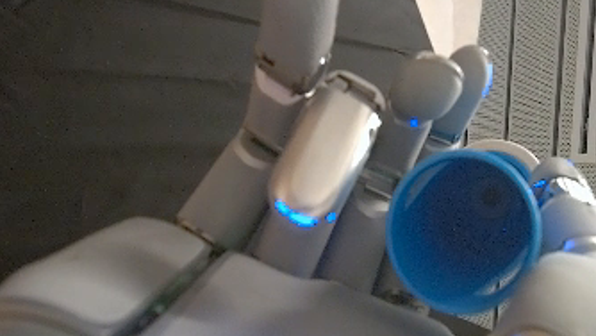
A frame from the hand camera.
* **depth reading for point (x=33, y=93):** 48 cm
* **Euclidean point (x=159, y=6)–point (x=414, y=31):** 48 cm
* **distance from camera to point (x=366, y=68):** 72 cm
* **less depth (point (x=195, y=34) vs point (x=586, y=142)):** point (x=195, y=34)
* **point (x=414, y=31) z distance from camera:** 78 cm
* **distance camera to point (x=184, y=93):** 56 cm
